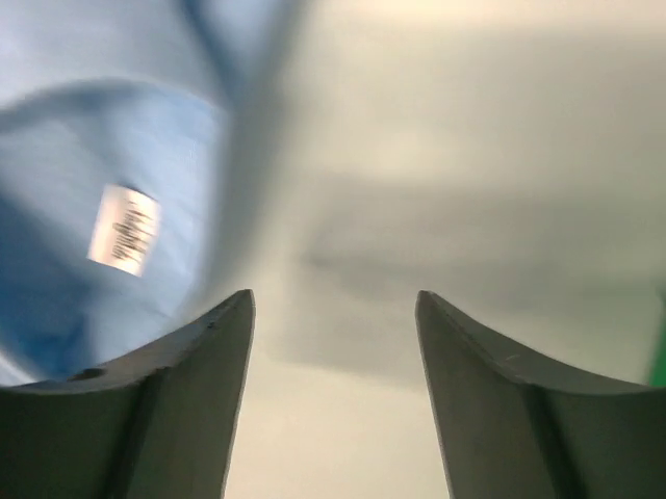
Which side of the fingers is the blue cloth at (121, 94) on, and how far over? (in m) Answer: left: 0.085 m
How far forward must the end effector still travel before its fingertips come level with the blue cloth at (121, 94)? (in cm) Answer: roughly 6.8 cm
